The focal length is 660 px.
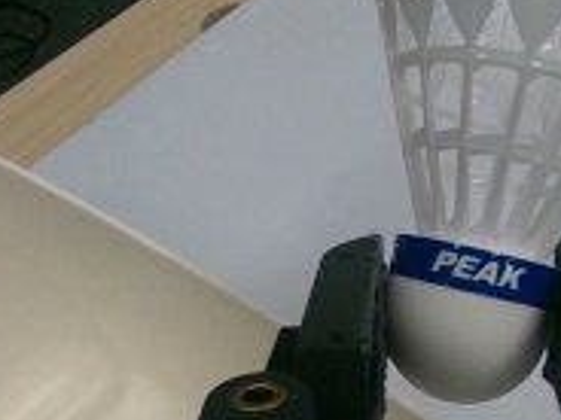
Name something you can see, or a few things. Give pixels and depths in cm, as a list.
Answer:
- shuttlecock (483, 190): 8.4 cm

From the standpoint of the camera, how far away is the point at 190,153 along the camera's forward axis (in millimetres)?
434

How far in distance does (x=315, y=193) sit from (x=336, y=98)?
84 millimetres

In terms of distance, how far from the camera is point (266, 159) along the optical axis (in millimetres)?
422

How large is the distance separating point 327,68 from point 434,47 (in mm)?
397

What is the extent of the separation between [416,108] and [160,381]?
254 millimetres

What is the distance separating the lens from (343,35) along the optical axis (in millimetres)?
492

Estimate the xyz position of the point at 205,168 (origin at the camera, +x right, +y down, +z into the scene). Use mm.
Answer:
(-44, -25, 424)

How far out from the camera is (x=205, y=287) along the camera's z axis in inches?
7.52

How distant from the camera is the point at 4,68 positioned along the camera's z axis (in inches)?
69.64

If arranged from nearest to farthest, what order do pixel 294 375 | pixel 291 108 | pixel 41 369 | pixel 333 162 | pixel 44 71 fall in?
pixel 294 375, pixel 41 369, pixel 333 162, pixel 291 108, pixel 44 71

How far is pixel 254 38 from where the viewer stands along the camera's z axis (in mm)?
503

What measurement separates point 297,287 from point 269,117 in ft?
0.449

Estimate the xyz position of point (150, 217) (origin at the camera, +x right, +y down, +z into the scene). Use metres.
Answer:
(-0.073, 0.005, 0.405)

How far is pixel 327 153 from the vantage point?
41.7 centimetres

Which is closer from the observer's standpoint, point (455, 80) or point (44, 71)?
point (455, 80)

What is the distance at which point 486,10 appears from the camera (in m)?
0.077

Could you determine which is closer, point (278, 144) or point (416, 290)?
point (416, 290)
